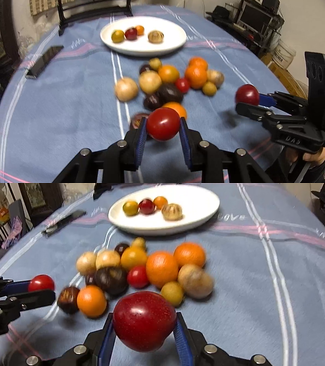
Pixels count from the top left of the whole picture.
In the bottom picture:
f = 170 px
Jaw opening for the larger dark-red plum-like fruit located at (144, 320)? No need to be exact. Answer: approximately 0.04 m
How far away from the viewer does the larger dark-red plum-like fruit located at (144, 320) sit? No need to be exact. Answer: approximately 0.10 m
